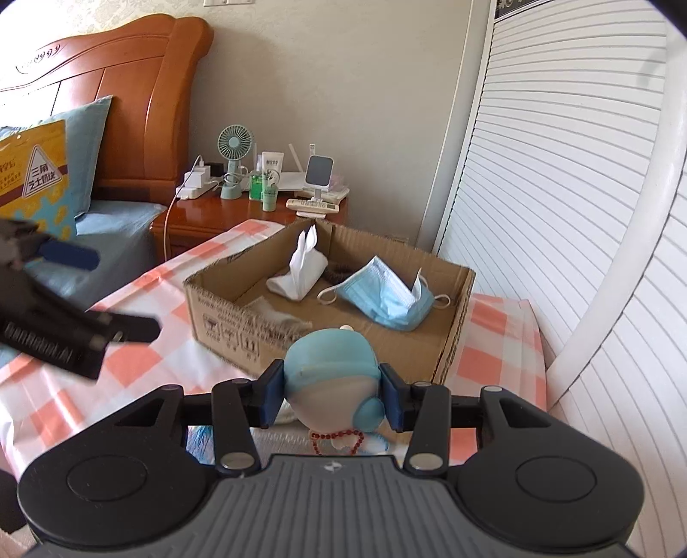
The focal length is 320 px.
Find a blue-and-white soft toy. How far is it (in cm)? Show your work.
Location: (332, 374)
Opposite edges: (285, 395), (378, 386)
Size in pixels = √((378 − 285)² + (395 − 386)²) = 93 px
Actual size ≈ 3.7 cm
Distance = focal length × actual size / size in pixels = 320 × 3.7 / 93 = 12.7 cm
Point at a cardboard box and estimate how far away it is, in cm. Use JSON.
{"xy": [442, 326], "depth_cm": 39.2}
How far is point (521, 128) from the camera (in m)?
0.551
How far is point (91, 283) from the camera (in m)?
0.536
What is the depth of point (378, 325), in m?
0.373
